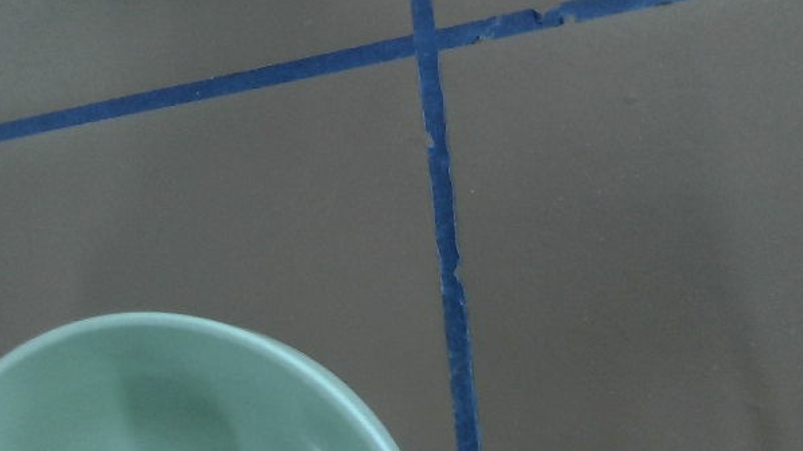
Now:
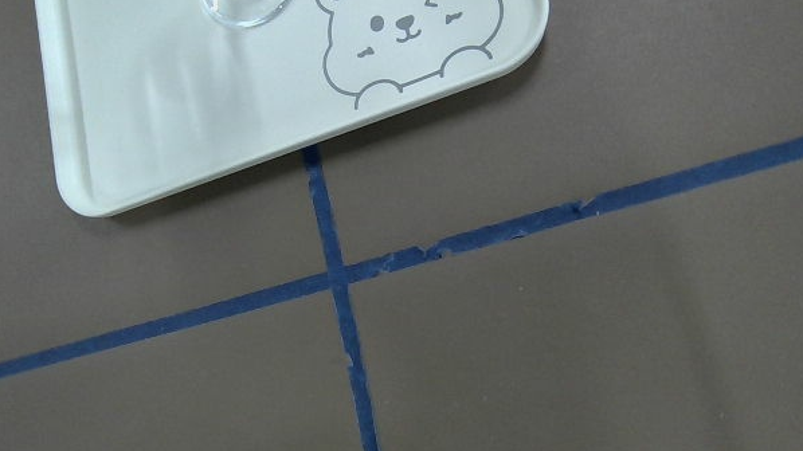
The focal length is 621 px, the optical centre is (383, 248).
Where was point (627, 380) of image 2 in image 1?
[782, 180]
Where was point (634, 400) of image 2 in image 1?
[787, 204]
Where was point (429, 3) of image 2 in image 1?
out of view
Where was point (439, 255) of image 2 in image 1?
[560, 21]
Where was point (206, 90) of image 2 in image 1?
out of view
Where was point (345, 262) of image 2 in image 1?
[438, 24]
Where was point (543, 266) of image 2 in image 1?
[692, 39]
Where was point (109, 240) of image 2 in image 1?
out of view
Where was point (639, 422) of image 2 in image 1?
[790, 229]
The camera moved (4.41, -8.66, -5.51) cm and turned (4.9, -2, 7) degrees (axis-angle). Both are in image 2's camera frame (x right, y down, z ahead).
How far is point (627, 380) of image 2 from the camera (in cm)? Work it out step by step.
In image 1: (782, 180)
Lens distortion: small
With the camera's turn undone = (782, 180) rotated by (-4.9, 2, -7) degrees = (801, 182)
Shift in y = 182 − 380 = -198 px
Pixels from centre = 182 − 248 = -66 px
Depth = (focal length × move down − pixels from centre × move ahead) / shift = (621 × (-8.66) − (-66) × (-5.51)) / (-198) = (-5377.86 − 363.66) / (-198) = -5741.52 / (-198) = 29.0 cm
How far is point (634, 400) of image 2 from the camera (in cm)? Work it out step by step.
In image 1: (787, 204)
Lens distortion: small
With the camera's turn undone = (787, 204) rotated by (-4.9, 2, -7) degrees = (811, 206)
Shift in y = 206 − 400 = -194 px
Pixels from centre = 206 − 248 = -42 px
Depth = (focal length × move down − pixels from centre × move ahead) / shift = (621 × (-8.66) − (-42) × (-5.51)) / (-194) = (-5377.86 − 231.42) / (-194) = -5609.28 / (-194) = 28.9 cm
